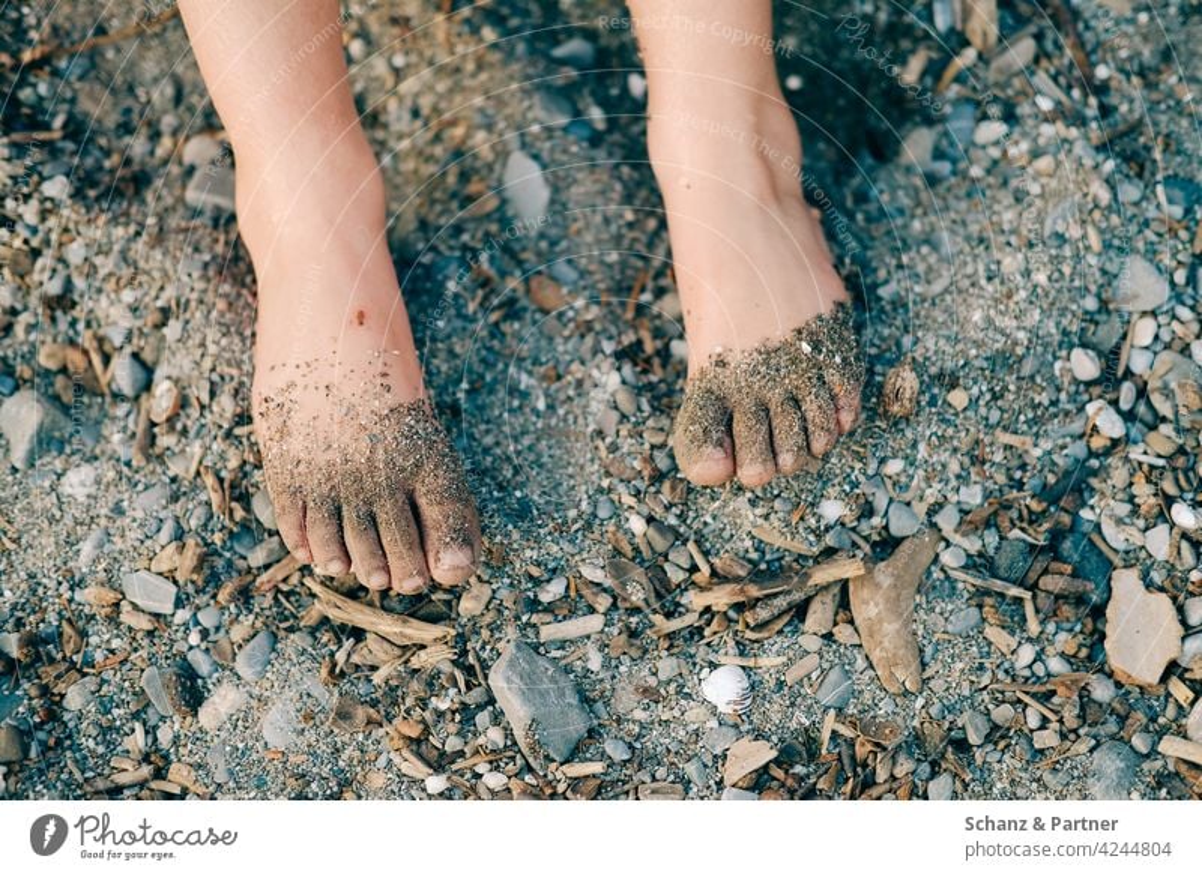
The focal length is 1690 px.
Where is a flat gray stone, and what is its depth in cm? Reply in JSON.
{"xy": [538, 705], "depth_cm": 61.8}
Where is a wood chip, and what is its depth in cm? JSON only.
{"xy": [377, 619], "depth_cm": 62.7}
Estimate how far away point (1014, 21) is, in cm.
67.9
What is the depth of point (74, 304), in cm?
66.0
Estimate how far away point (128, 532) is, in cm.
64.1
